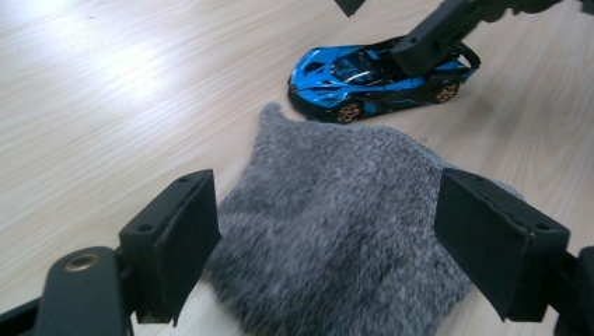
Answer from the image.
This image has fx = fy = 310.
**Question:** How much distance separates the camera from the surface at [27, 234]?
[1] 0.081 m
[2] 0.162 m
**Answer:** [2] 0.162 m

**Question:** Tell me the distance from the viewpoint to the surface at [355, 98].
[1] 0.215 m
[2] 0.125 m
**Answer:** [1] 0.215 m

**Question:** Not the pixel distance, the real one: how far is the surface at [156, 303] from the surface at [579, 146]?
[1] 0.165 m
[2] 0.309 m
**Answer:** [2] 0.309 m

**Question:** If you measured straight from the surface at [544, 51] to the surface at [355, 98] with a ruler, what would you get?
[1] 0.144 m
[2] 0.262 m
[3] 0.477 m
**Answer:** [2] 0.262 m

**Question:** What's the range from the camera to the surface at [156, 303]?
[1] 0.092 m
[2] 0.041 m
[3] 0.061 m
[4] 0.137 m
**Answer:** [3] 0.061 m

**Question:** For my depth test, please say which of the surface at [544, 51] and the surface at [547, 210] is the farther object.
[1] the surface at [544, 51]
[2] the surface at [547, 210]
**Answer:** [1] the surface at [544, 51]

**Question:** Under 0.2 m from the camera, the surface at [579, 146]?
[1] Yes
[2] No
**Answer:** [2] No

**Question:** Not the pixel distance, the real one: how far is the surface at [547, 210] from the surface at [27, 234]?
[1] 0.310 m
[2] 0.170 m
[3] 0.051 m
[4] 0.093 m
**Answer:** [1] 0.310 m

